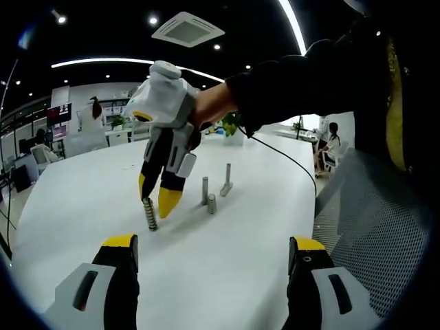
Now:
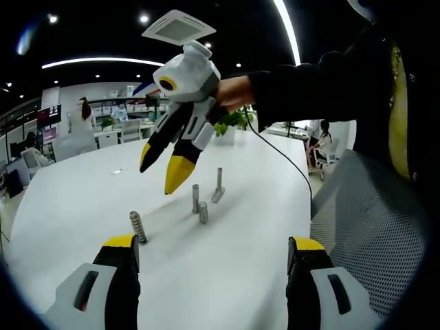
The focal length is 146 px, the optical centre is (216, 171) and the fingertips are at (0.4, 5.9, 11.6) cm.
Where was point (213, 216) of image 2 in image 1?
[221, 208]
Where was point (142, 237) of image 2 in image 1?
[153, 223]
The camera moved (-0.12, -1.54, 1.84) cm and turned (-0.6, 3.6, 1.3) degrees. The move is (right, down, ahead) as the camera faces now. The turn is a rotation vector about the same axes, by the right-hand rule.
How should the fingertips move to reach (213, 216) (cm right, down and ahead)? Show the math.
Match in image 1: (221, 208)
Lens distortion: too large to triangulate
Depth by eye ≈ 26.5 cm
Right of the camera ≈ -0.6 cm
Down from the camera ≈ 8.6 cm
From the fingertips = (right, down, depth) - fingertips = (-0.6, 8.6, 26.5) - (0.4, 5.9, 11.6) = (-1.0, 2.7, 14.9) cm
Would the fingertips close on that exact spot? no
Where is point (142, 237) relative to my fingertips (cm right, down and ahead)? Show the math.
Match in image 1: (153, 223)
Lens distortion: too large to triangulate
Depth by eye ≈ 18.2 cm
Right of the camera ≈ -11.1 cm
Down from the camera ≈ 10.0 cm
From the fingertips = (right, down, depth) - fingertips = (-11.1, 10.0, 18.2) - (0.4, 5.9, 11.6) = (-11.5, 4.1, 6.6) cm
Would the fingertips close on that exact spot? no
